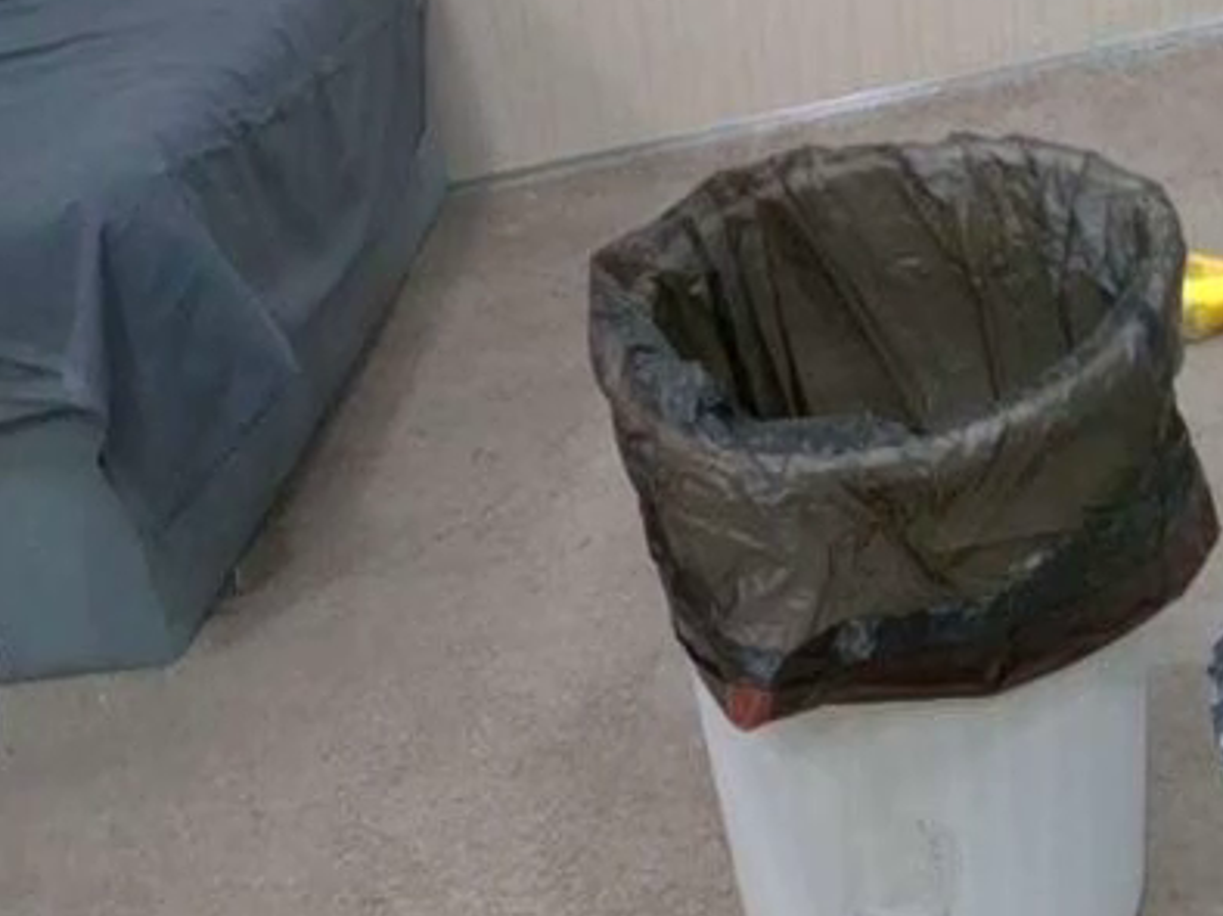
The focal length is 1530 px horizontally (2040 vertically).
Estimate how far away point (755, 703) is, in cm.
60.7
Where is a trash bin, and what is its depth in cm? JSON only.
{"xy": [932, 836], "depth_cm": 64.8}
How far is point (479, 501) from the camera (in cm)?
120.8
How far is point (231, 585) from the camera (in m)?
1.204
